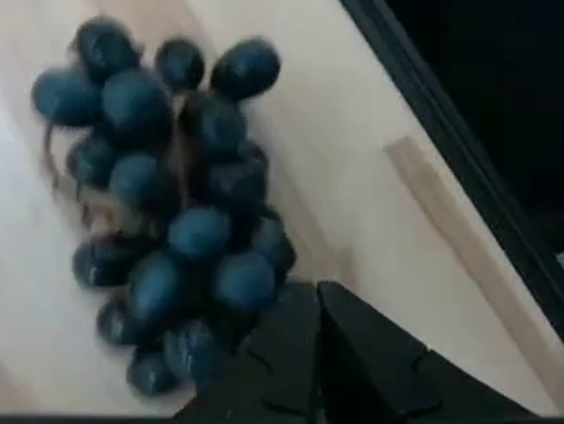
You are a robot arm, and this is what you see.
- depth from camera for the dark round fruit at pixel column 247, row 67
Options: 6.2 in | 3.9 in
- 6.2 in
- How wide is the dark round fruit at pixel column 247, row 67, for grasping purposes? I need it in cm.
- 2.0 cm.
